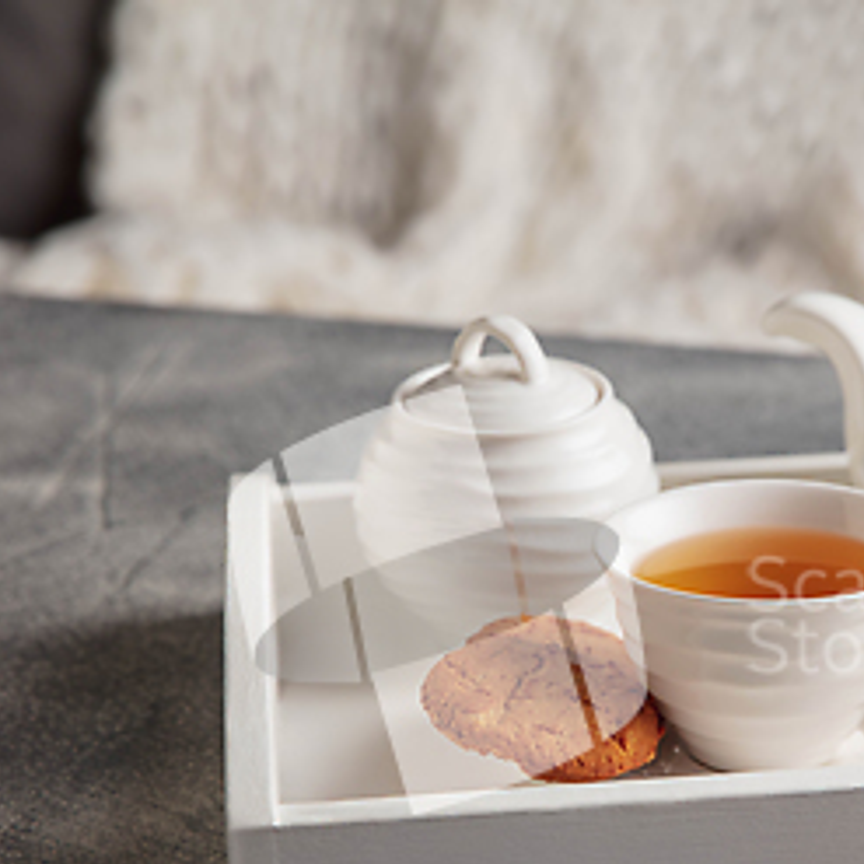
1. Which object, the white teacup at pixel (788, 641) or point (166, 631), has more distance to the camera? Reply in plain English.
Given the white teacup at pixel (788, 641) and point (166, 631), the farther one from the lens is point (166, 631).
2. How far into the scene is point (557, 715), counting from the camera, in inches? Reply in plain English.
Looking through the camera, point (557, 715) is about 29.1 inches away.
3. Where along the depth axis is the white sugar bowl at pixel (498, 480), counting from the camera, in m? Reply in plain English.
The z-distance from the camera to the white sugar bowl at pixel (498, 480) is 0.802 metres.
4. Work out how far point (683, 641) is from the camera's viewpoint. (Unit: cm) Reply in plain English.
From the viewpoint of this photo, point (683, 641) is 72.7 centimetres away.
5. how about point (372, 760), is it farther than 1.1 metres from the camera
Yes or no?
no
